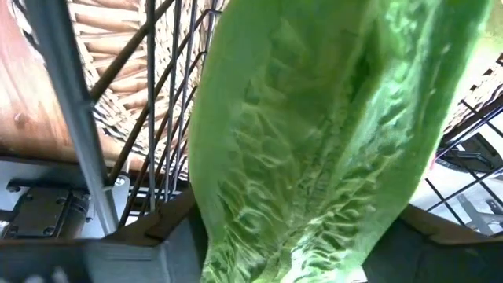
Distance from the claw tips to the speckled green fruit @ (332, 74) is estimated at 63 millimetres.
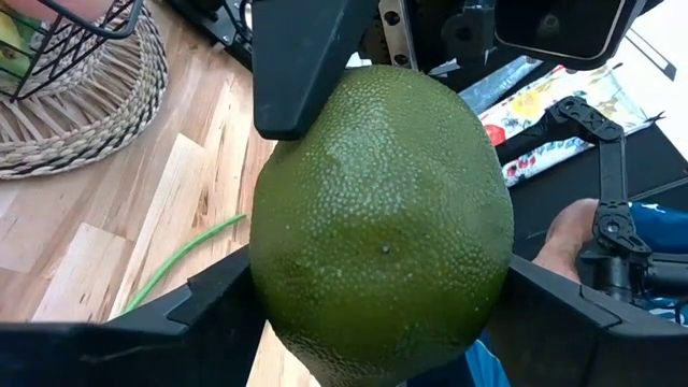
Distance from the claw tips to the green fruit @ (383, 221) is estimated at 41 millimetres.
